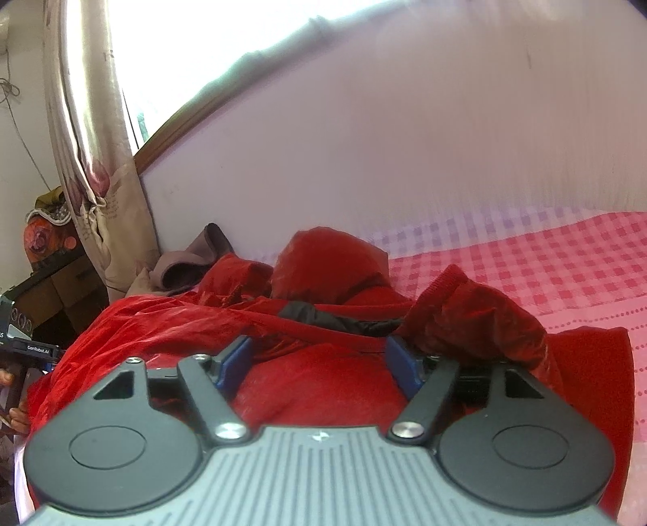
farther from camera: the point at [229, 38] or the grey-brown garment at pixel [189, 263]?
grey-brown garment at pixel [189, 263]

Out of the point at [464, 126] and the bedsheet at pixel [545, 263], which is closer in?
bedsheet at pixel [545, 263]

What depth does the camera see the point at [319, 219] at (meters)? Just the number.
0.505

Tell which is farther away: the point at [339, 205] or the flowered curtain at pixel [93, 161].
flowered curtain at pixel [93, 161]

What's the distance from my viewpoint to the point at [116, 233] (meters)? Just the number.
0.778

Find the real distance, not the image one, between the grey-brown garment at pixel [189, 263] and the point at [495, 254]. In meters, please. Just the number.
0.609

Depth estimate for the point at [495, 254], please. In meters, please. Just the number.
0.312

